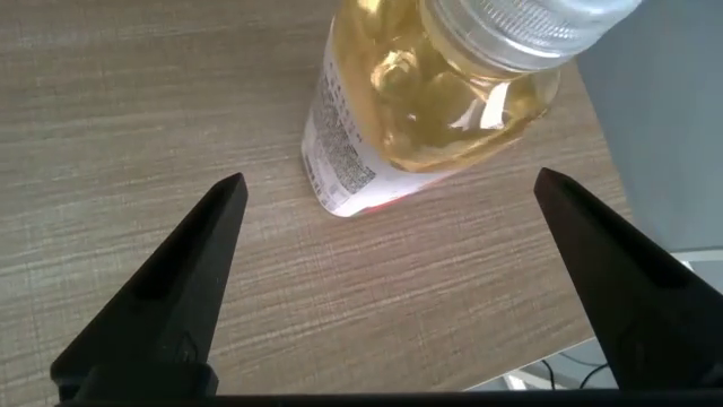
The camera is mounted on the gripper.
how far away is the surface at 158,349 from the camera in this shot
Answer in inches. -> 2.5 in
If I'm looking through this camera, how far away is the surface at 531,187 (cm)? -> 27.1 cm
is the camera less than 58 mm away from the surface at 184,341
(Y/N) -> N
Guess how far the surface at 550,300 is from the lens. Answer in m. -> 0.252 m
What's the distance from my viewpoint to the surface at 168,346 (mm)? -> 68 mm
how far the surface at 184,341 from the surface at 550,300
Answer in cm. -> 24.8 cm
